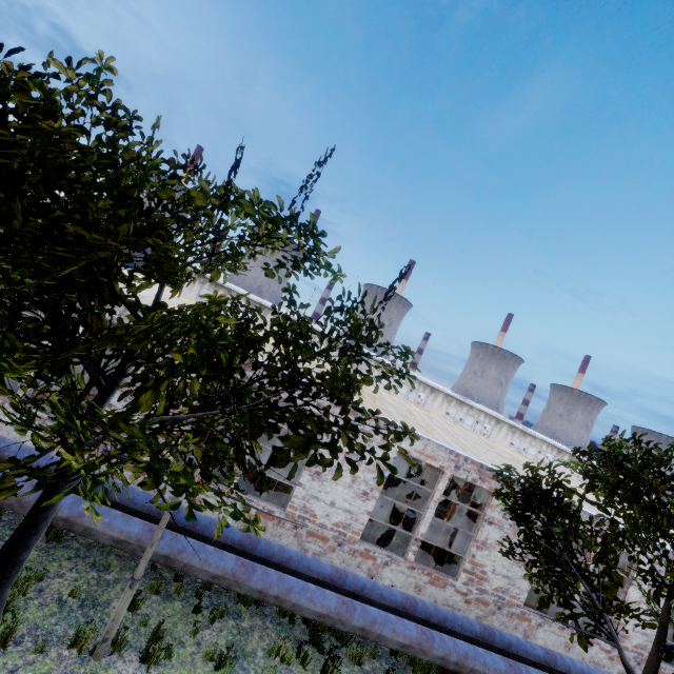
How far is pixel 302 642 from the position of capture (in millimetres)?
7074

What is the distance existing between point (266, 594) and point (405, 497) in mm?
16377

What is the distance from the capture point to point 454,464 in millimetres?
11148

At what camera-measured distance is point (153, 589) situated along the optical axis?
6.99 meters

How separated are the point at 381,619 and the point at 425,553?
8.49 metres

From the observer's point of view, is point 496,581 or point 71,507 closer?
point 71,507

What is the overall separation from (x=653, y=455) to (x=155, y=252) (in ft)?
33.5

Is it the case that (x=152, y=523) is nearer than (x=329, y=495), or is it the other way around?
(x=152, y=523)

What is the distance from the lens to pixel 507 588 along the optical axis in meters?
11.4

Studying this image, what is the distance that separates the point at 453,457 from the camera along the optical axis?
1115 centimetres

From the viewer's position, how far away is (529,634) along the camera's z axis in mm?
11484

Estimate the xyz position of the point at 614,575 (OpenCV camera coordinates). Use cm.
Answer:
(537, 461, 652)

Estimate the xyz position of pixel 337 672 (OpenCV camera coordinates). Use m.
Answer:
(0.01, 7.17, 7.20)

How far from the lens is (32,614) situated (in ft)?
18.5

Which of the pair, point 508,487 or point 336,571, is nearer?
point 508,487

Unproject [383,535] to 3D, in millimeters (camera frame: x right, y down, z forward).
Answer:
(1699, 7198, 12219)

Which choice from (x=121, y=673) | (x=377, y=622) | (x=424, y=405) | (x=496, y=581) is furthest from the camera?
(x=424, y=405)

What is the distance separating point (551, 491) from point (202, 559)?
7.18 meters

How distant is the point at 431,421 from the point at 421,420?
3.55 feet

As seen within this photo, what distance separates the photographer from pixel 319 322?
5.46m

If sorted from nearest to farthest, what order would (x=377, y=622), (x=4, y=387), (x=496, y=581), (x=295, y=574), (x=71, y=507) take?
(x=4, y=387) → (x=71, y=507) → (x=377, y=622) → (x=295, y=574) → (x=496, y=581)

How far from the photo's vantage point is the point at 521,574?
11461mm

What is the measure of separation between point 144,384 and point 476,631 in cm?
1063
